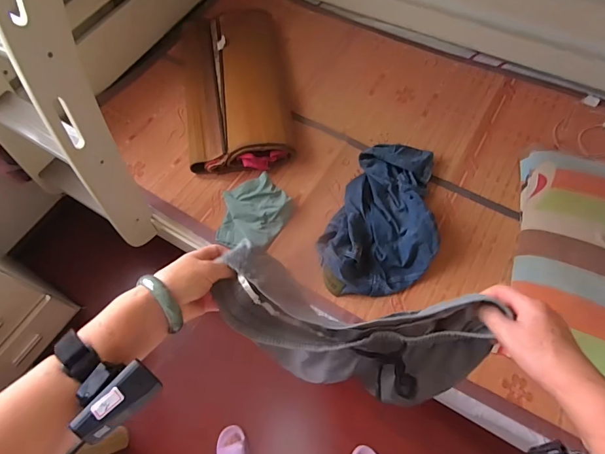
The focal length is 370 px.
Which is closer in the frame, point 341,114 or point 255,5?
point 341,114

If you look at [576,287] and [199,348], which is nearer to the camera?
[576,287]

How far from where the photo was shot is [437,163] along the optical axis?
1306 mm

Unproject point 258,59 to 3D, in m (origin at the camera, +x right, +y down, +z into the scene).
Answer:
(-0.176, -0.656, 1.448)

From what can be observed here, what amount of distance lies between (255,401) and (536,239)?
3.576ft

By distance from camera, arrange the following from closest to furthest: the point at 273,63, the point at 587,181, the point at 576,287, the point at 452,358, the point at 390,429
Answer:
the point at 452,358 → the point at 576,287 → the point at 587,181 → the point at 390,429 → the point at 273,63

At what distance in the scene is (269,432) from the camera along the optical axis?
1.353 m

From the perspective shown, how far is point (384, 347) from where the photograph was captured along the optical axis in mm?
436

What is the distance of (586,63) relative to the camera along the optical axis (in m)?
1.469

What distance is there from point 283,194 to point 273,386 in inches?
29.67

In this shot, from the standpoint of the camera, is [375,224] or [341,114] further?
[341,114]

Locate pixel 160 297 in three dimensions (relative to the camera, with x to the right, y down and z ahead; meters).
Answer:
(-0.141, 0.070, 0.353)

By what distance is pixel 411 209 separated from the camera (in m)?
1.131

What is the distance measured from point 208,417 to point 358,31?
1689 millimetres

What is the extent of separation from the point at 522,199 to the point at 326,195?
61.3cm

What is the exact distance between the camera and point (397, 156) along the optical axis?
4.048 ft

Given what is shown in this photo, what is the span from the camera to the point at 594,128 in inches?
52.65

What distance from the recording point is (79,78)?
76.7 cm

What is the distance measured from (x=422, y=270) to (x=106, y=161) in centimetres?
92.8

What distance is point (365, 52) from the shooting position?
1.557 metres

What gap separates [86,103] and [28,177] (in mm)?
623

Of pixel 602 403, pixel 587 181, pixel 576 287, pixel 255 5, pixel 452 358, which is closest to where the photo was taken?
pixel 602 403

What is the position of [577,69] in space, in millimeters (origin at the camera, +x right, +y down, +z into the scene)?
(1041, -599, 1490)
